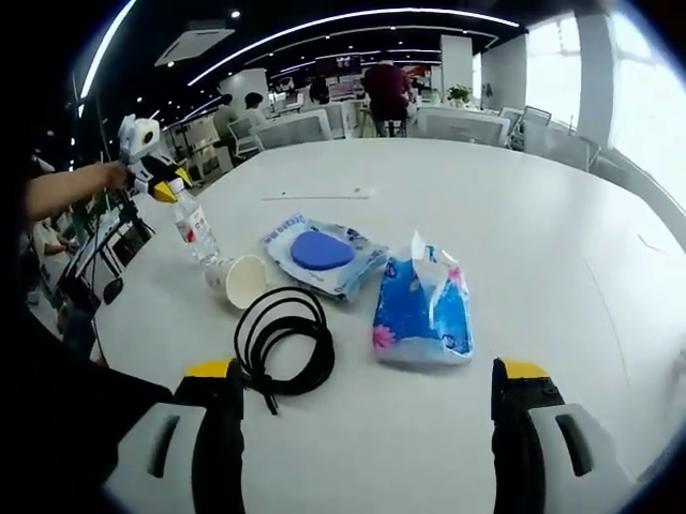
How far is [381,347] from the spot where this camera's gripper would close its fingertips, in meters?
0.11

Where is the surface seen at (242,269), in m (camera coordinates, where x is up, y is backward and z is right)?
(-0.010, -0.282, -0.164)

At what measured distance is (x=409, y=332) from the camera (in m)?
0.22

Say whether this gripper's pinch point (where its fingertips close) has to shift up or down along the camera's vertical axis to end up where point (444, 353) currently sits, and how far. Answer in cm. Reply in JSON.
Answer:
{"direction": "down", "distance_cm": 3.6}

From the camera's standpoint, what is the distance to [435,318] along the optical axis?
9.11 inches

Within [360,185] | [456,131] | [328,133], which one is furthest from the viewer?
[328,133]

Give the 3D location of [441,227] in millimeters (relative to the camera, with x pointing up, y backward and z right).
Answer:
(63, -394, 144)

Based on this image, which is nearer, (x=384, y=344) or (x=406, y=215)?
(x=384, y=344)

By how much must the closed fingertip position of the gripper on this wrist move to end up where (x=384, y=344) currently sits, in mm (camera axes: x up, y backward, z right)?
(-31, -99, 12)

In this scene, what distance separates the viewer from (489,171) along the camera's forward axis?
22.91 inches

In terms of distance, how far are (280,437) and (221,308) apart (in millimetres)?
221

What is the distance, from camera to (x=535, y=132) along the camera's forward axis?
32.14 inches

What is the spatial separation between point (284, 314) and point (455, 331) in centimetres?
21.8

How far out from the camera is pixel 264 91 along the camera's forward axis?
3133 mm

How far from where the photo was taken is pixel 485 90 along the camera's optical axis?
335.4 centimetres

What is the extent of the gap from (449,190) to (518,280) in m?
0.29

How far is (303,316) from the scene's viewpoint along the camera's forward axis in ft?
0.94

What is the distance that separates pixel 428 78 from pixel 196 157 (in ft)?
16.43

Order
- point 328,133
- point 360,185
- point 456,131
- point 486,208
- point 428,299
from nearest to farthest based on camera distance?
1. point 428,299
2. point 486,208
3. point 360,185
4. point 456,131
5. point 328,133

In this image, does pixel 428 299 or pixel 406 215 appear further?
pixel 406 215

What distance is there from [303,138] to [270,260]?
968 millimetres

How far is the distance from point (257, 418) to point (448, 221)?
43.7cm

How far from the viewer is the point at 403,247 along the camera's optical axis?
365 mm

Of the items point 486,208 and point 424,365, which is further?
point 486,208

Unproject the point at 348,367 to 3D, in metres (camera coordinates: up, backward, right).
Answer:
(-0.117, -0.232, -0.015)

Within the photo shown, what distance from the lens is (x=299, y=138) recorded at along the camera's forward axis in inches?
42.02

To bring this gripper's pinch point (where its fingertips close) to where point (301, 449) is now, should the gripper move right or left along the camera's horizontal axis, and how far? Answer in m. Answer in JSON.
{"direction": "left", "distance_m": 0.072}
